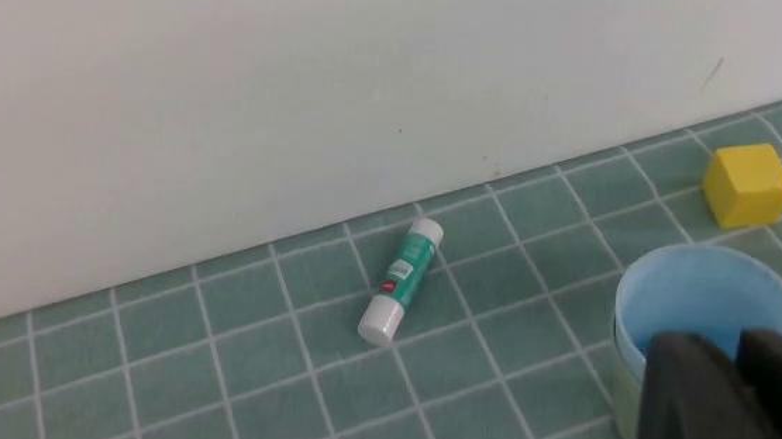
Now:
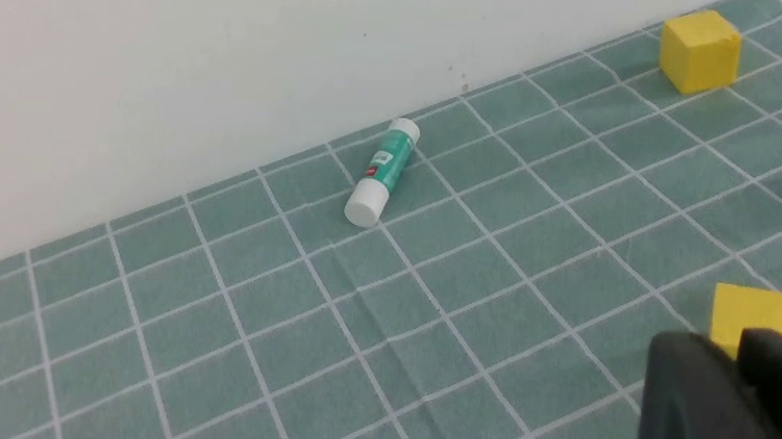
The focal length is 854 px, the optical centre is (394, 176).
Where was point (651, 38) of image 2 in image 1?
[698, 146]
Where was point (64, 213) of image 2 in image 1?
[70, 281]
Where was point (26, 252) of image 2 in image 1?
[26, 314]
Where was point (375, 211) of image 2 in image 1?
[388, 333]
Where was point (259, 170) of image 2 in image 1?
[273, 250]
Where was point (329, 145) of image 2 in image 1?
[347, 227]
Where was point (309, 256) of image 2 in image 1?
[316, 372]
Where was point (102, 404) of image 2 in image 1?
out of view
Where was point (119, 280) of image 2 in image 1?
[120, 369]
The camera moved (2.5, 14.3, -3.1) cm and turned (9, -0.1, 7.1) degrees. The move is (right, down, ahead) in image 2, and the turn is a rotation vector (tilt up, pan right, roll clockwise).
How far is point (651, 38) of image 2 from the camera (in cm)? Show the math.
In image 1: (698, 146)
Lens distortion: small
Without the rotation = (698, 146) rotated by (-9, 0.1, -7.1) degrees = (703, 243)
Disparity in y = 243 - 38 = 205 px
Pixels from centre = 243 - 176 = 67 px
Depth = (focal length * move down - pixels from centre * move ahead) / disparity = (854 * 14.3 - 67 * (-3.1)) / 205 = (12212.2 - (-207.7)) / 205 = 12419.9 / 205 = 60.6 cm
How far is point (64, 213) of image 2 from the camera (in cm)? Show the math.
In image 1: (70, 281)
Lens distortion: small
Without the rotation = (70, 281) rotated by (-9, 0.1, -7.1) degrees = (84, 462)
Disparity in y = 462 - 213 = 249 px
Pixels from centre = 462 - 176 = 286 px
Depth = (focal length * move down - pixels from centre * move ahead) / disparity = (854 * 14.3 - 286 * (-3.1)) / 249 = (12212.2 - (-886.6)) / 249 = 13098.8 / 249 = 52.6 cm
